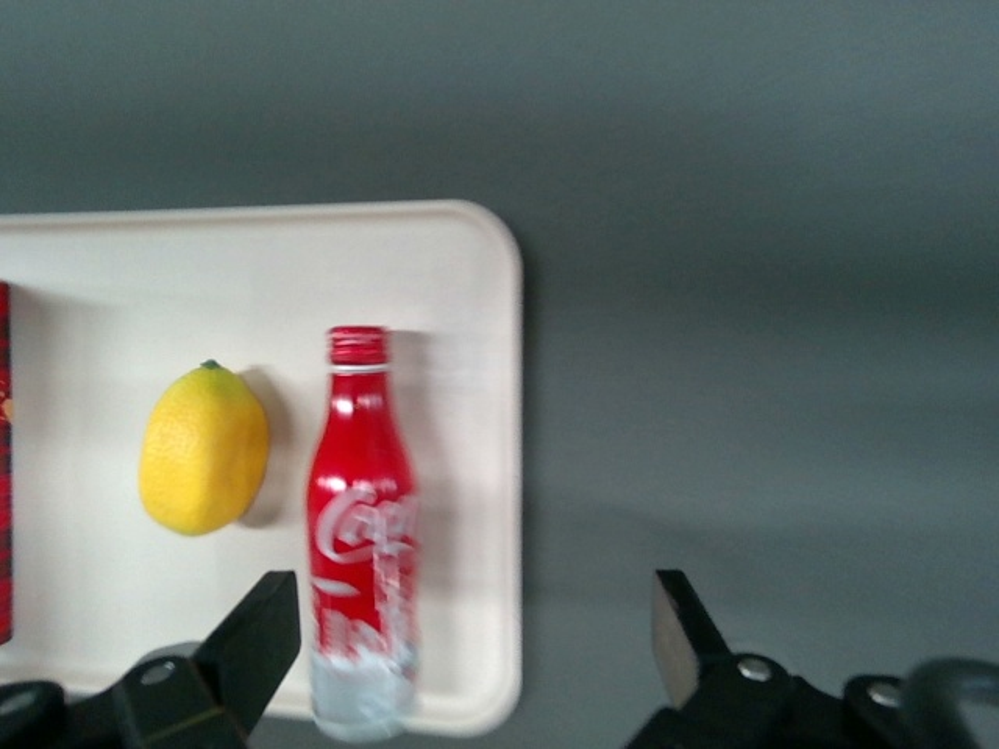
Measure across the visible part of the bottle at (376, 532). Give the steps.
True span ≈ 4.6 cm
Edges: (308, 532), (415, 532)
Span in pixels = 415 − 308 = 107 px
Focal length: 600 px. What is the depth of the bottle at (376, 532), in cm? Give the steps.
Distance = focal length × true span / span in pixels = 600 × 4.6 / 107 = 25.8 cm
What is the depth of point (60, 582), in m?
0.355
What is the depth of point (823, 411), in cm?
29.6
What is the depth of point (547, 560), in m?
0.318
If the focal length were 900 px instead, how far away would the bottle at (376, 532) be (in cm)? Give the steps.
Distance = focal length × true span / span in pixels = 900 × 4.6 / 107 = 38.7 cm
